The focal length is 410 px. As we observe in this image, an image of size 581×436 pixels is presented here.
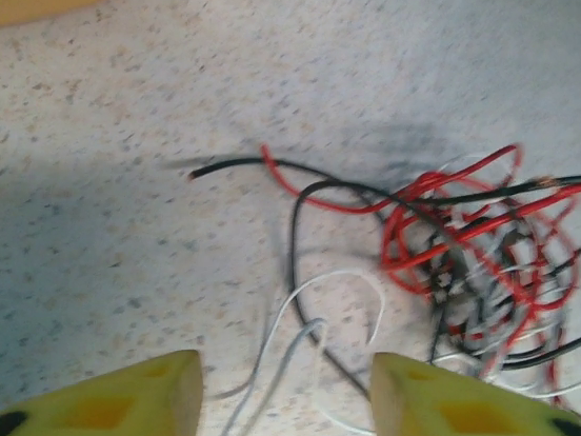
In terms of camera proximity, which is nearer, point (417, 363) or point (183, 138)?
point (417, 363)

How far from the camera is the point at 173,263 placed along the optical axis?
164mm

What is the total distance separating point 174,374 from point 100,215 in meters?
0.10

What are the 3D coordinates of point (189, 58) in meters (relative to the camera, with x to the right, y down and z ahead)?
(-0.048, -0.076, 0.195)

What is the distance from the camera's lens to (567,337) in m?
0.27

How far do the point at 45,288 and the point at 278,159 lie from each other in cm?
11.3

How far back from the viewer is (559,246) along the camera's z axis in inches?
11.65

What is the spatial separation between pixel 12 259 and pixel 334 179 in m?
0.14

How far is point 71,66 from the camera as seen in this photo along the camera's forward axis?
0.17 meters

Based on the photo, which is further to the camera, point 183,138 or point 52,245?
point 183,138

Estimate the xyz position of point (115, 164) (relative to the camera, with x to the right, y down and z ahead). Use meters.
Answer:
(-0.071, -0.022, 0.164)

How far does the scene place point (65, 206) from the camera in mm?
151

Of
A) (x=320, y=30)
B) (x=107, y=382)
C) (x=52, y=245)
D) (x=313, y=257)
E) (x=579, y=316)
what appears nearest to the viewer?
(x=107, y=382)

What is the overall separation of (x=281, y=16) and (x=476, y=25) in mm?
186

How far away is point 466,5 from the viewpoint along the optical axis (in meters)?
0.33

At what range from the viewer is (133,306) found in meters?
0.15

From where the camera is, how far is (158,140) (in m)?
0.18

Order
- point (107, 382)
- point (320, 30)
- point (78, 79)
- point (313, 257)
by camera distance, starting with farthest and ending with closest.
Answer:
point (320, 30), point (313, 257), point (78, 79), point (107, 382)

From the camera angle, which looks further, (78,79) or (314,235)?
(314,235)

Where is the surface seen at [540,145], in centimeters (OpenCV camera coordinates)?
(19.5, -5.6, 32.3)

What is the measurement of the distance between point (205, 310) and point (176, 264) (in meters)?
0.02

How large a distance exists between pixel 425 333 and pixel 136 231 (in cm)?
15.3

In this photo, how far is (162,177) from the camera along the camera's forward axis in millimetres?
172
